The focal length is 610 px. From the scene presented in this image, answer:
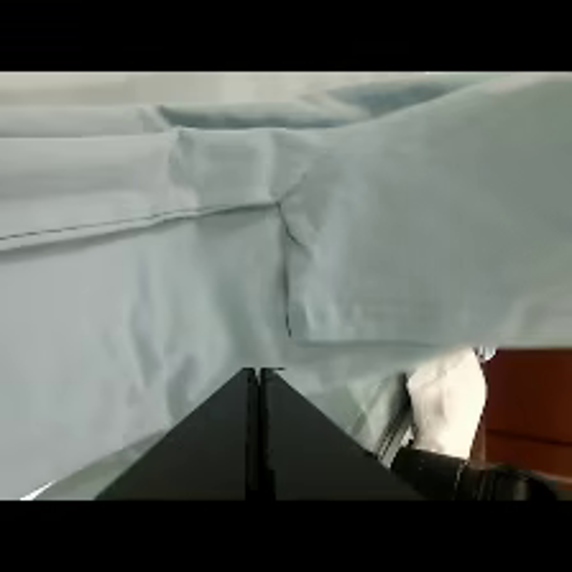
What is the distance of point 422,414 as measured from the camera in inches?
28.24

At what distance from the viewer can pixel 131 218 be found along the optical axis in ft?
1.034

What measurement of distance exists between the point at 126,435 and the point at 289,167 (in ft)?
0.779

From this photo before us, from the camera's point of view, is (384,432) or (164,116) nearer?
(164,116)

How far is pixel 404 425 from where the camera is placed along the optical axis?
0.731 metres

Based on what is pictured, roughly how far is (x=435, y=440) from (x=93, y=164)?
0.555 meters

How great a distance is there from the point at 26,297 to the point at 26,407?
0.156 feet

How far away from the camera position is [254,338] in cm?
42.8

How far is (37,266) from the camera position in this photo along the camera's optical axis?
10.45 inches

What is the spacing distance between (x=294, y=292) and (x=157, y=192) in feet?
0.571

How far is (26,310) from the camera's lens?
262 mm

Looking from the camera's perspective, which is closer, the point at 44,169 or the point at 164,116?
the point at 44,169

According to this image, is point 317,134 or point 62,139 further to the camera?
point 317,134

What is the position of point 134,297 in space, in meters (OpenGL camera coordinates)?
(-0.069, -0.001, -0.320)

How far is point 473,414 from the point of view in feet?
2.448

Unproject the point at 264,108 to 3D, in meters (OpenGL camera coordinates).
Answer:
(-0.001, 0.130, -0.425)

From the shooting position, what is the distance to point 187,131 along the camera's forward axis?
0.352 m

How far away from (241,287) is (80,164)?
155mm

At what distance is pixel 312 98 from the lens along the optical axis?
1.596 ft

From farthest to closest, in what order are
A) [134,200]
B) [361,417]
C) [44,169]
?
[361,417]
[134,200]
[44,169]

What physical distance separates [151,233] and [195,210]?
0.041m

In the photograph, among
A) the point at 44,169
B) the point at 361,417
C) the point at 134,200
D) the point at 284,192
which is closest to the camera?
the point at 44,169

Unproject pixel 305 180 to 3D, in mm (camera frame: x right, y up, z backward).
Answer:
(30, 91, -482)
